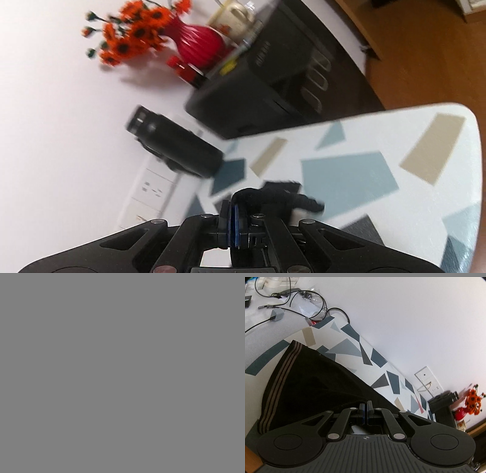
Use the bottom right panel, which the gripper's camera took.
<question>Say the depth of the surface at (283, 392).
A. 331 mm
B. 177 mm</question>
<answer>B</answer>
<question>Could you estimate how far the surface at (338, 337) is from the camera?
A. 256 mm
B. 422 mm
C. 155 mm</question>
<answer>B</answer>
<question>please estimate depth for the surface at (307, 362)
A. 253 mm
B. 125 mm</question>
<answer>A</answer>
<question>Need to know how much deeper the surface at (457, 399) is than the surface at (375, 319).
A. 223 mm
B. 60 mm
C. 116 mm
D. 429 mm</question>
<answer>C</answer>
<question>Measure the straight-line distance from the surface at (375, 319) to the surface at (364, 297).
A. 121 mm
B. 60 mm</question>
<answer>A</answer>
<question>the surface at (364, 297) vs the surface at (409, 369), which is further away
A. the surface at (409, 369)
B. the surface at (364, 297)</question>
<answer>A</answer>
